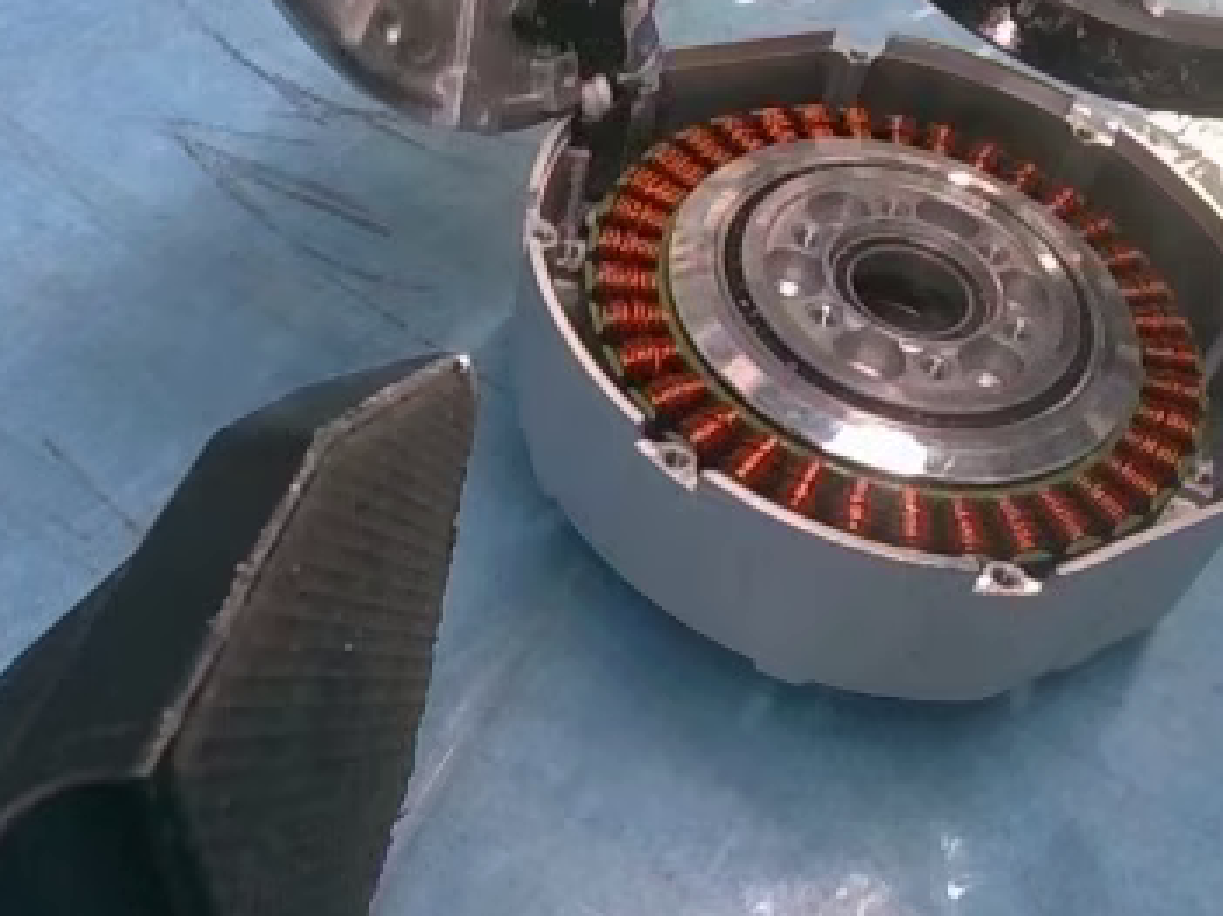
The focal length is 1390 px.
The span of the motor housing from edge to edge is 3.3 inches.
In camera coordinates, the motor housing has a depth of 5.0 inches.
